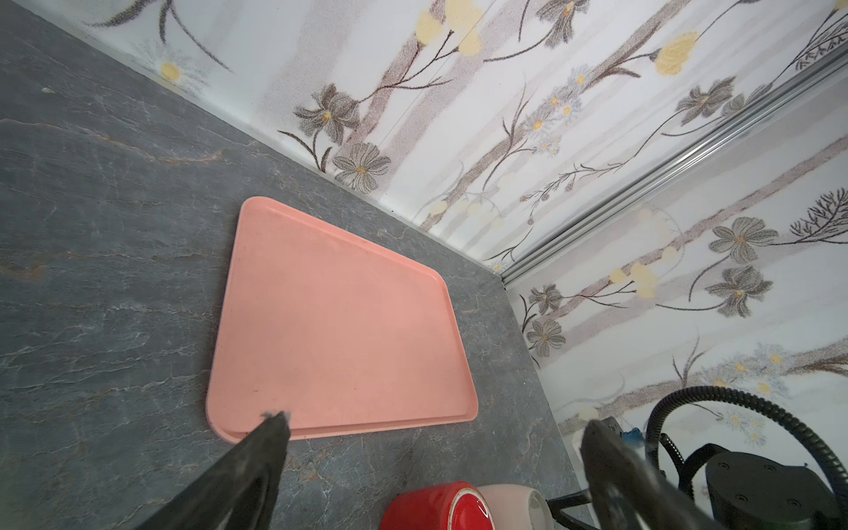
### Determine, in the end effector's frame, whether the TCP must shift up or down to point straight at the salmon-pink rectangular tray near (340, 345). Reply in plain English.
Move the gripper down.

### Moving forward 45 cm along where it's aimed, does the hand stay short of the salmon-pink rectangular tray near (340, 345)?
no

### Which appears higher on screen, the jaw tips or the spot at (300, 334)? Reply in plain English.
The spot at (300, 334) is higher in the photo.

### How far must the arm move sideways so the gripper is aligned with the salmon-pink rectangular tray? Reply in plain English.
My estimate is 11.1 cm to the left.

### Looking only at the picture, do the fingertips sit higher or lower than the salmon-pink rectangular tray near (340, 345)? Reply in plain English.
In the picture, the fingertips appear lower than the salmon-pink rectangular tray near (340, 345).

